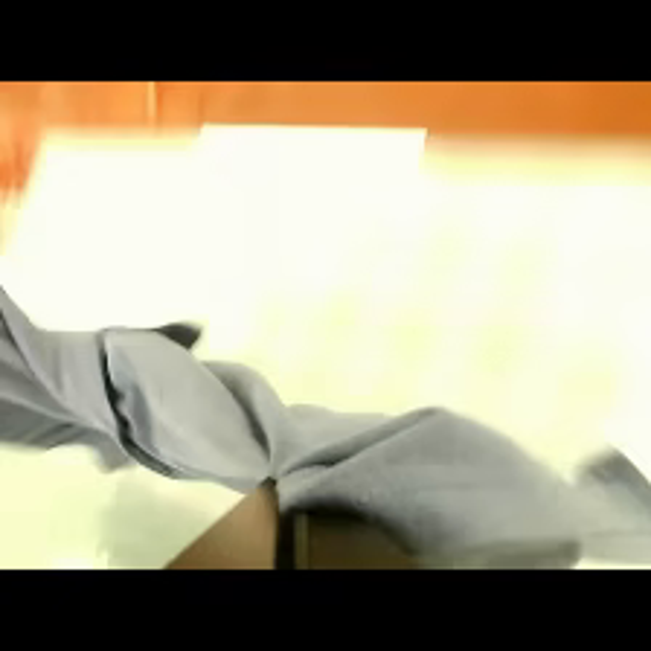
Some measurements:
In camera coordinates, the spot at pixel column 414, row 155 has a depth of 24.1 inches.
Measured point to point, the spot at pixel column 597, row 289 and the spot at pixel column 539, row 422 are 4.4 inches apart.
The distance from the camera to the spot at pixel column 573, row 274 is 20.5 inches.
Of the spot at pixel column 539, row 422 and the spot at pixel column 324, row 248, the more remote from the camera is the spot at pixel column 324, row 248.
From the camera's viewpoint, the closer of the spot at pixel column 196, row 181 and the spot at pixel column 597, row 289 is the spot at pixel column 597, row 289.
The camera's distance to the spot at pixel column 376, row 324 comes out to 23.5 inches.
